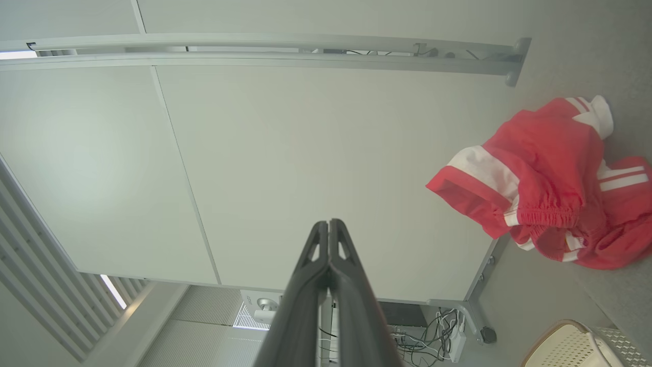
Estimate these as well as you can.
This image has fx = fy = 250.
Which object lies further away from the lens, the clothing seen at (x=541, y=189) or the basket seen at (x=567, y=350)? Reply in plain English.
Checking the clothing seen at (x=541, y=189) against the basket seen at (x=567, y=350), the farther from the camera turns out to be the basket.
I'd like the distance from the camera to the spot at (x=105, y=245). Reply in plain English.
Measured from the camera, the spot at (x=105, y=245) is 1.072m away.
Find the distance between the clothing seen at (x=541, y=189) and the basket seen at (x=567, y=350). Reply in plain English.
A string stretched from the clothing seen at (x=541, y=189) to the basket seen at (x=567, y=350) would measure 0.586m.
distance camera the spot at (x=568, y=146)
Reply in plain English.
The range from the camera to the spot at (x=568, y=146) is 0.223m.
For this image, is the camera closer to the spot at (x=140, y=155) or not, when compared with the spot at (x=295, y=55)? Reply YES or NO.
NO
